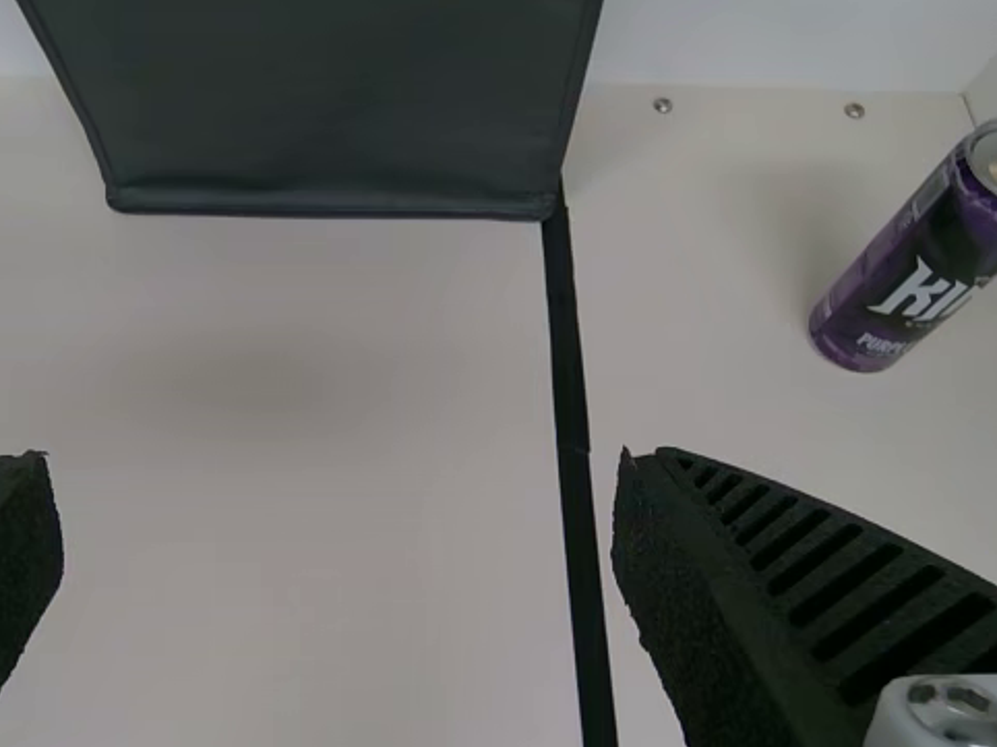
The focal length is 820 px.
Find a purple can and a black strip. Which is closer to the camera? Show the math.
Purple can: at (931, 255), depth ≈ 40.1 cm
Black strip: at (576, 421), depth ≈ 47.8 cm
Compare the depths: 40.1 < 47.8
Closer to the camera: purple can
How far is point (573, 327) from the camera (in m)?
0.504
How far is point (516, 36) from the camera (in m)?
0.416
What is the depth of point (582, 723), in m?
0.406
